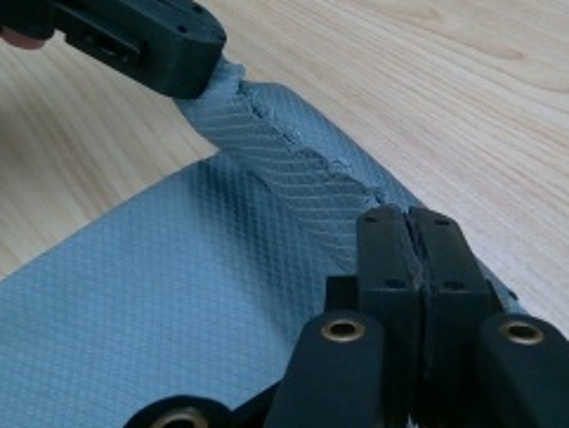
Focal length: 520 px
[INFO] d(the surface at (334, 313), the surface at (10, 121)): 229 mm
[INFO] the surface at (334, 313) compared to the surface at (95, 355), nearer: the surface at (334, 313)
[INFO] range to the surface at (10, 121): 252 mm
